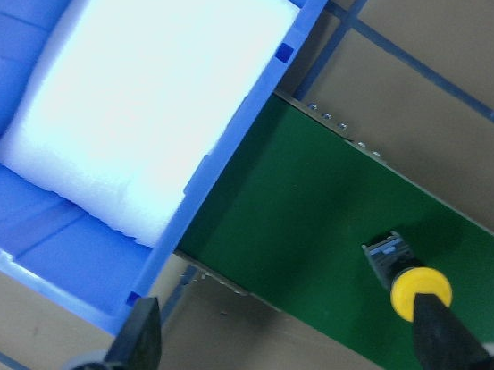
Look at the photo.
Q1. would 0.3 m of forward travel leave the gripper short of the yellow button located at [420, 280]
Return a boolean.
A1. false

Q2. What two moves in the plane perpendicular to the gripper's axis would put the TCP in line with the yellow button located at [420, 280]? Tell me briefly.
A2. It's 0.104 m to the right and 0.042 m down.

